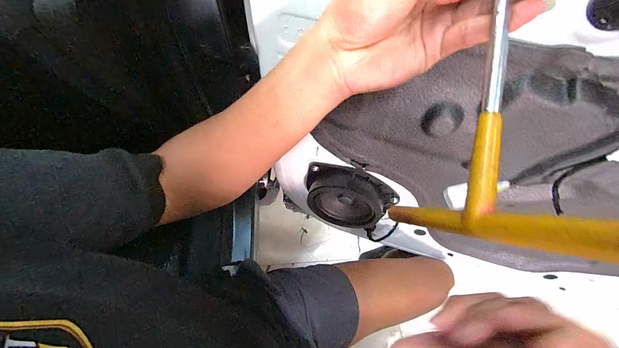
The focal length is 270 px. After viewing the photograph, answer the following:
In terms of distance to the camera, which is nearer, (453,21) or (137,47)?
(453,21)

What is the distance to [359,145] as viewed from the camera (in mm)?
387

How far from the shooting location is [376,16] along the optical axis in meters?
0.168

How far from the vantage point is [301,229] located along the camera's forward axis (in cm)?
114.6

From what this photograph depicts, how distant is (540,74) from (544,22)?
0.047m

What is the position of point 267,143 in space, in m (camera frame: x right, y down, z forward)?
(-0.039, -0.028, 0.254)

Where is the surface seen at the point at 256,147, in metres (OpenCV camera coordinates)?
(-0.051, -0.025, 0.256)

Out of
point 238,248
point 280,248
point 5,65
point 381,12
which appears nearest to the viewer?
point 381,12

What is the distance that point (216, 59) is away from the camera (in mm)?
401

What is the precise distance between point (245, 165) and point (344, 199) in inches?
10.81

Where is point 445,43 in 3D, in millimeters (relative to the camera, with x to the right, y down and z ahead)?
(94, -90, 185)

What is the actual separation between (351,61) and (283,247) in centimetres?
101.4

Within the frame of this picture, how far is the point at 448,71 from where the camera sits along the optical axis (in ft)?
0.899

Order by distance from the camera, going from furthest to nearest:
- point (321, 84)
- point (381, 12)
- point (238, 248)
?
1. point (238, 248)
2. point (321, 84)
3. point (381, 12)

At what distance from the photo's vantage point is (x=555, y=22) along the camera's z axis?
22.2 cm

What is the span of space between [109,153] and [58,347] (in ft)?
0.588

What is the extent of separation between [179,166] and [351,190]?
30.0 centimetres

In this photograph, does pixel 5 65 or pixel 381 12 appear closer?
pixel 381 12

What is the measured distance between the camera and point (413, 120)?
0.326m

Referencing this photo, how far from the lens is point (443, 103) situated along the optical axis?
29.9 cm

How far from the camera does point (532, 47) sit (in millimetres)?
236

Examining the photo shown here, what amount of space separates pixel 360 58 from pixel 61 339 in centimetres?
26.2

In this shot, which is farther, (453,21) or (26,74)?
(26,74)
